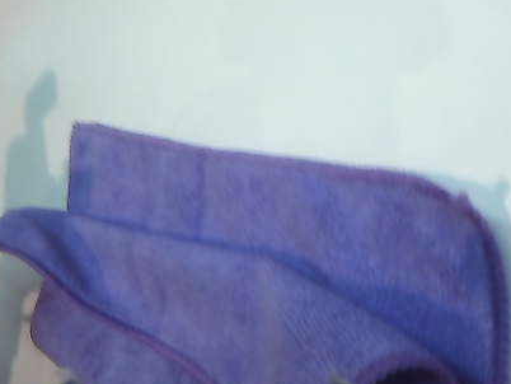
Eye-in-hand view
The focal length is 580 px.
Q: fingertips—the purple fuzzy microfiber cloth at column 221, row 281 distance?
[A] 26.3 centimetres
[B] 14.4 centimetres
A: B
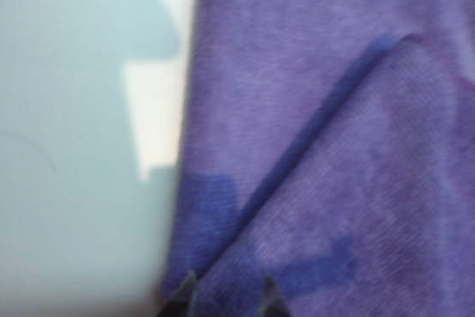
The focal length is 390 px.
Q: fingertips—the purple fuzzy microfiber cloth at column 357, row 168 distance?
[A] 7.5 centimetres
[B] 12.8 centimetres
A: A
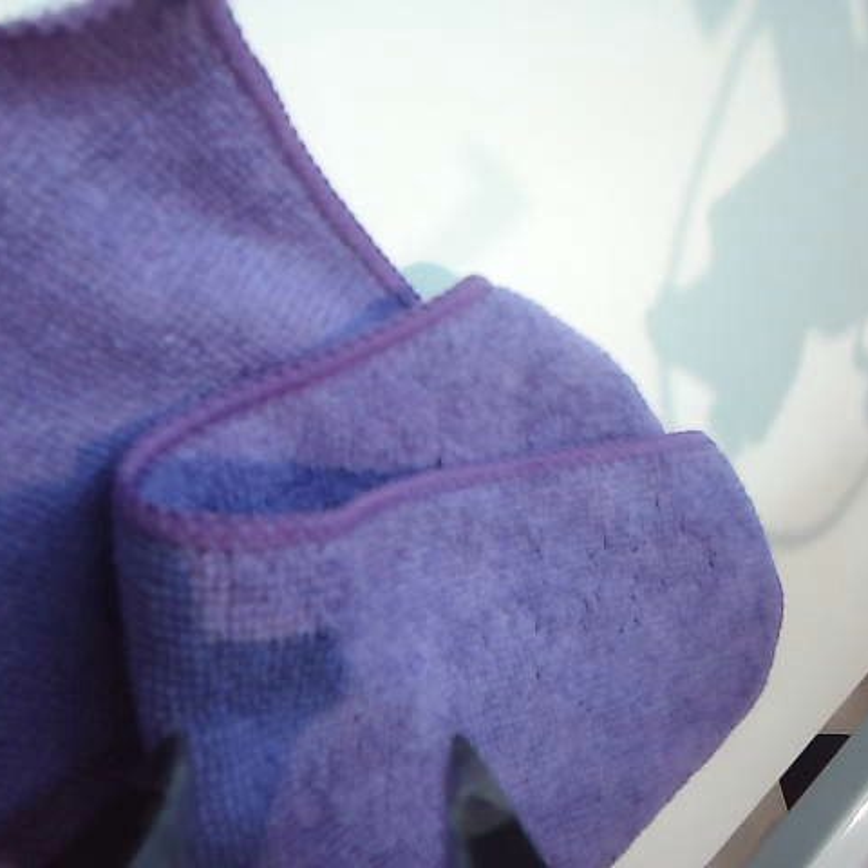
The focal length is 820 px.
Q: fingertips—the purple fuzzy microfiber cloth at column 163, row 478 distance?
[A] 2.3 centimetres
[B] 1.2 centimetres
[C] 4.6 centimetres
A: C
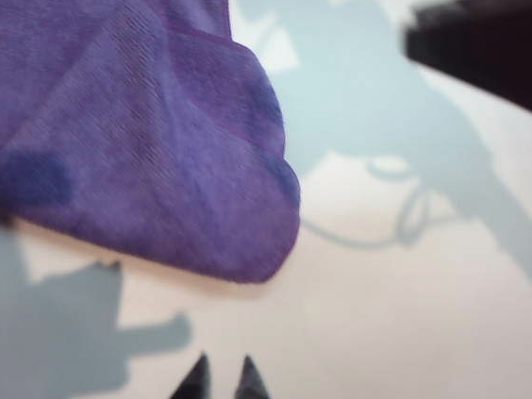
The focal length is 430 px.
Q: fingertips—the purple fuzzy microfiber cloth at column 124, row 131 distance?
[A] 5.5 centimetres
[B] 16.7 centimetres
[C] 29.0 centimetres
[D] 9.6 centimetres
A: B
